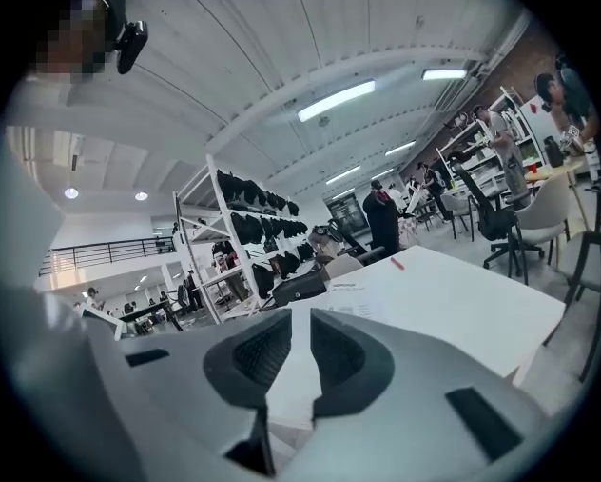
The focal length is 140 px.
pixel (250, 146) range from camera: 210.2cm
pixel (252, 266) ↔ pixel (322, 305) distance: 69.4cm
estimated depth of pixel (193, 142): 144.4cm
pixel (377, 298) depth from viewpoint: 33.1cm
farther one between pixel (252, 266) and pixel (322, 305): pixel (252, 266)
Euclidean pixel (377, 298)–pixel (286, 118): 256.4cm
